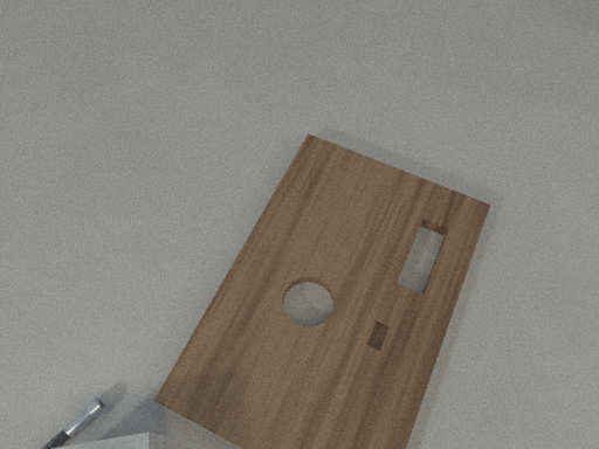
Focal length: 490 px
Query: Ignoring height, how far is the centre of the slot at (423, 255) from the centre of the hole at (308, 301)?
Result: around 6.8 centimetres
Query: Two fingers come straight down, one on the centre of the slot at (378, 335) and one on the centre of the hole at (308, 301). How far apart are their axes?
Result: around 3.9 centimetres
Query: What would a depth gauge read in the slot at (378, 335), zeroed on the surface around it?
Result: around 0.4 centimetres
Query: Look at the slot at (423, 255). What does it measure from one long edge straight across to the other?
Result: around 1.5 centimetres
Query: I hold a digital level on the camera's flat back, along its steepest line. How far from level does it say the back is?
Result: around 26 degrees
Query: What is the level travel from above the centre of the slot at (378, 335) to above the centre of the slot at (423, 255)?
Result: around 5.2 centimetres
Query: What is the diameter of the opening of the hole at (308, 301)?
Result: around 2.7 centimetres
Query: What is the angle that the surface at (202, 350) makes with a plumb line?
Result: around 90 degrees
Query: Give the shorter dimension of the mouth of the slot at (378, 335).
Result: around 0.7 centimetres
